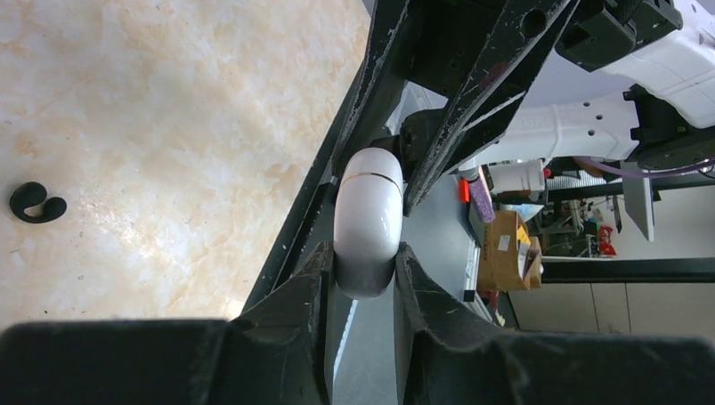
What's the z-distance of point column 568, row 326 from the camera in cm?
437

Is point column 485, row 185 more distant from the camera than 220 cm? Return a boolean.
False

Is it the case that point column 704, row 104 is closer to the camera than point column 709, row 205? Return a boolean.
True

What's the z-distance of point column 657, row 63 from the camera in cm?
28

